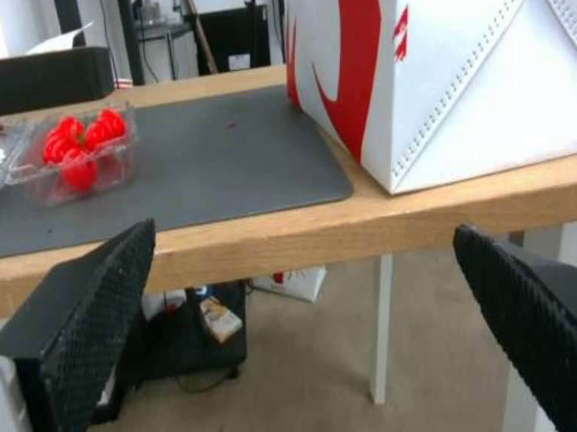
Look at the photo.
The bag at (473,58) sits 218 mm from the camera.
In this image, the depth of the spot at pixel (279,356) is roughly 1284 mm.
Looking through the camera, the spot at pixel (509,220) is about 205 mm away.
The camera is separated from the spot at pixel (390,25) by 216 mm.
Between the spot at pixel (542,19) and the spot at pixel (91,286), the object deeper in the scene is the spot at pixel (542,19).
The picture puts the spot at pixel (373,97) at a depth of 247 mm.
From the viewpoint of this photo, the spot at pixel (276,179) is 288 mm away.
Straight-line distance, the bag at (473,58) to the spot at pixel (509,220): 74 mm.
